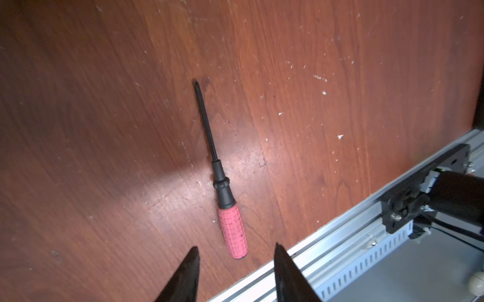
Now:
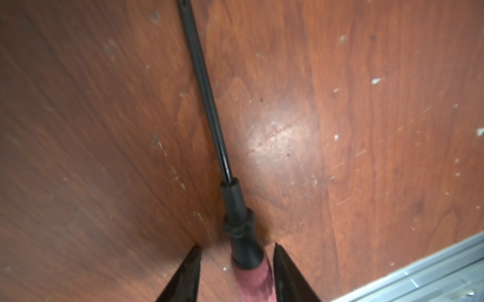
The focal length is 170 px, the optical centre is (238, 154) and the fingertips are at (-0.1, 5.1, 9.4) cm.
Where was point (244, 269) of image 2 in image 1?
[226, 210]
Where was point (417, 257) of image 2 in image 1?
[332, 216]
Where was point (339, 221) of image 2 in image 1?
[277, 188]
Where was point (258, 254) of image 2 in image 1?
[233, 202]
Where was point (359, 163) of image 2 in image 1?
[281, 153]
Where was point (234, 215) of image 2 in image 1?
[219, 178]
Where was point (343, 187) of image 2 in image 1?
[276, 167]
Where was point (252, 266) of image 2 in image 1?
[229, 207]
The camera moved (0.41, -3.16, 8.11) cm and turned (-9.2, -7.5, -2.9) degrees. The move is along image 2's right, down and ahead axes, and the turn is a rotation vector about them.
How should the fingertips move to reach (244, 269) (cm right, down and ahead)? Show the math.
Same point in image 1: (226, 210)
Lens distortion: small
With the camera's turn undone = (226, 210) rotated by (9.2, 7.5, 2.9) degrees = (246, 181)
Disparity in y = 181 - 269 = -88 px
Pixels from centre = 181 - 154 = 27 px
Depth = (focal length × move down - pixels from centre × move ahead) / disparity = (170 × (-3.16) - 27 × 8.11) / (-88) = (-537.2 - 218.97) / (-88) = -756.17 / (-88) = 8.6 cm
Right of the camera ≈ 0.3 cm
Down from the camera ≈ 5.4 cm
From the fingertips = (right, down, depth) - fingertips = (0.3, 5.4, 8.6) - (-0.1, 5.1, 9.4) = (0.4, 0.3, -0.8) cm
Between the fingers? yes
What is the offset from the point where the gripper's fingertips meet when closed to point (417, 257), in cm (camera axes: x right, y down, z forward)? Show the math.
Same point in image 1: (332, 216)
Lens distortion: small
With the camera's turn undone = (332, 216) rotated by (9.2, 7.5, 2.9) degrees = (355, 196)
Disparity in x = 355 - 417 = -62 px
Pixels from centre = 355 - 238 = 117 px
Depth = (focal length × move right - pixels from centre × move ahead) / disparity = (170 × 0.41 - 117 × 8.11) / (-62) = (69.7 - 948.87) / (-62) = -879.17 / (-62) = 14.2 cm
Right of the camera ≈ 15.1 cm
Down from the camera ≈ 8.0 cm
From the fingertips = (right, down, depth) - fingertips = (15.1, 8.0, 14.2) - (-0.1, 5.1, 9.4) = (15.2, 2.9, 4.8) cm
Between the fingers? no
